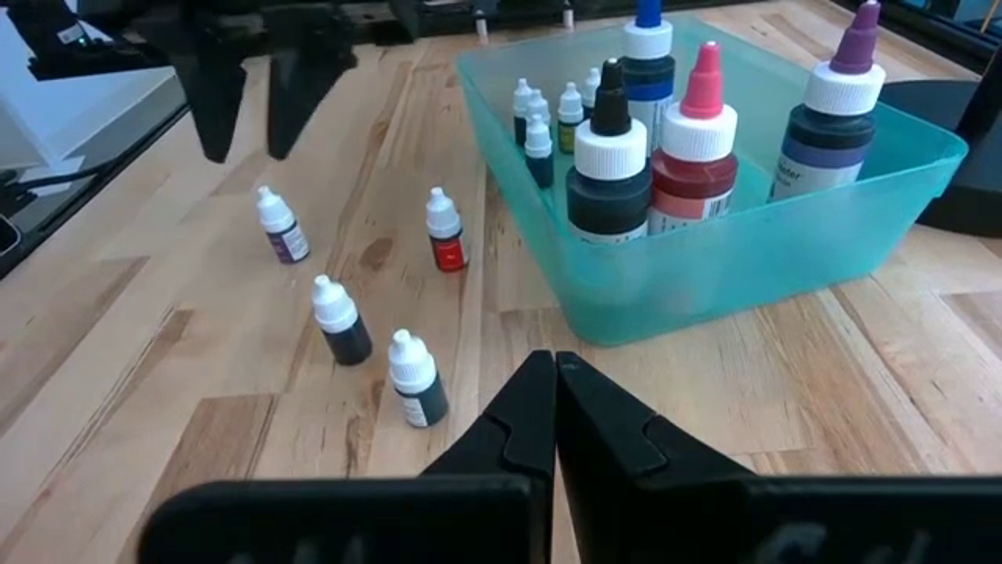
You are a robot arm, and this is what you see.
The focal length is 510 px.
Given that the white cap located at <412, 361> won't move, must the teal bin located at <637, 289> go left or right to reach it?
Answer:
left
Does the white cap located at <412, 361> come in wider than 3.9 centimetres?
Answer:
Nope.
